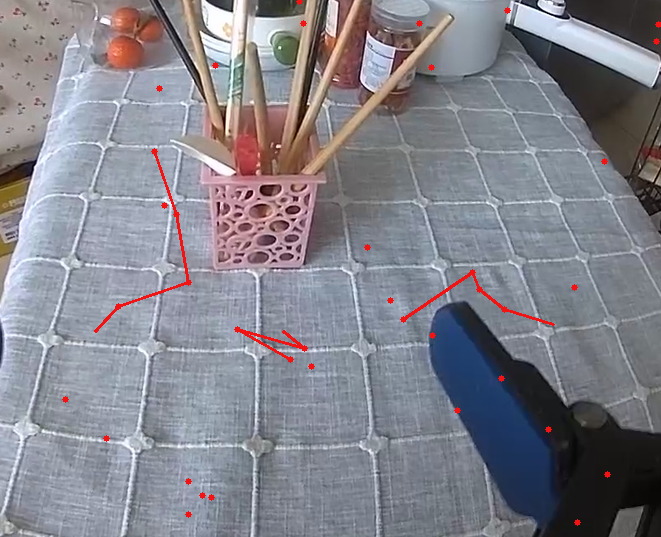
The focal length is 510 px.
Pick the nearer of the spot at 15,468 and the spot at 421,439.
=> the spot at 15,468
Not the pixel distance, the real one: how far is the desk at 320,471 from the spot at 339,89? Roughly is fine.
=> 16 in
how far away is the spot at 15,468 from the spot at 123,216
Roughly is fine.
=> 9 in
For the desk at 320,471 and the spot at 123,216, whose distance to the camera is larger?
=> the spot at 123,216
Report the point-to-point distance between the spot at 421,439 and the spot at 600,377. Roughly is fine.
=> 6 in
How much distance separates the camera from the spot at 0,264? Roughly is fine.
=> 27 in
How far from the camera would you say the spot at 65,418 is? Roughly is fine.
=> 11 in
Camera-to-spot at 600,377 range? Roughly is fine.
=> 14 in
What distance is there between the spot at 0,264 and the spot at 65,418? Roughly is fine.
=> 21 in
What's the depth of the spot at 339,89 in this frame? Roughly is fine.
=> 21 in
